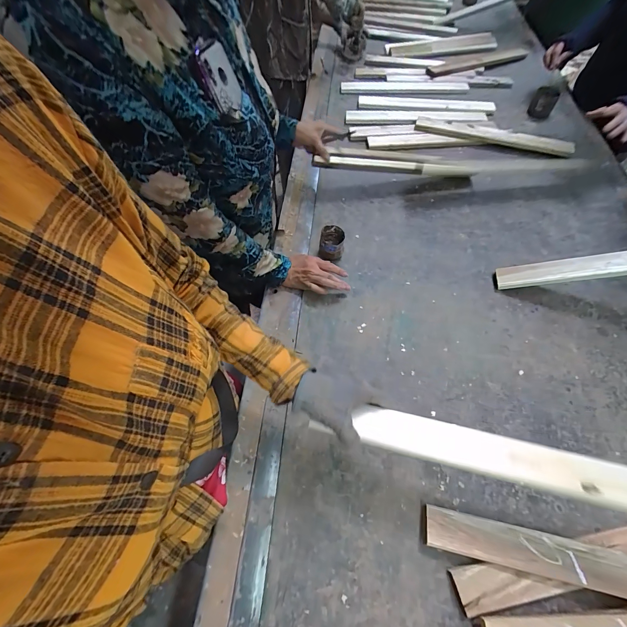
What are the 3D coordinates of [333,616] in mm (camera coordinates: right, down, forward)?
(27, 406, 413)

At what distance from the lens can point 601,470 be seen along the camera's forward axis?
0.363 m

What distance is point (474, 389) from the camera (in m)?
0.557

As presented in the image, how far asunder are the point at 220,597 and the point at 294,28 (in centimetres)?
149.9

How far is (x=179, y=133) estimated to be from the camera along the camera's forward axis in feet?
1.244

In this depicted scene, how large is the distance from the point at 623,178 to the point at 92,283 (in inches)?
50.09

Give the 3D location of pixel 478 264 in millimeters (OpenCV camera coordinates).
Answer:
(378, -112, 705)

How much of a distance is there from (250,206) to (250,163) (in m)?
0.121

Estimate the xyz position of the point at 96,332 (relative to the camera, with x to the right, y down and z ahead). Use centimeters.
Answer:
(-12.2, 1.1, 17.3)

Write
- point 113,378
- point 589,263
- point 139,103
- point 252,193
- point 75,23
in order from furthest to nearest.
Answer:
point 589,263 > point 252,193 > point 139,103 > point 75,23 > point 113,378

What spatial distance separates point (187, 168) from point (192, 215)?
0.214ft

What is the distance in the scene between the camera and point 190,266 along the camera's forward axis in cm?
37.5

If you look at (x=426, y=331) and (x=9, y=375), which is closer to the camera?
(x=9, y=375)

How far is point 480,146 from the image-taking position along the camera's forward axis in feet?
3.108

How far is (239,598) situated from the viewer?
1.351 feet

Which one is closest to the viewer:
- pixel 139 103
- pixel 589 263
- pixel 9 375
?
pixel 9 375

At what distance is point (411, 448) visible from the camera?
0.383 metres

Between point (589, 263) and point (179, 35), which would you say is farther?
point (589, 263)

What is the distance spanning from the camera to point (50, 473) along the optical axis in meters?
0.150

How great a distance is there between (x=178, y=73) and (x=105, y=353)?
34.6cm

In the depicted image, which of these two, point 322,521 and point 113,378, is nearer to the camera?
point 113,378

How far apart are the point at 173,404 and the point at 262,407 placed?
35.8 centimetres

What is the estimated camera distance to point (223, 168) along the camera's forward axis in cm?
44.2
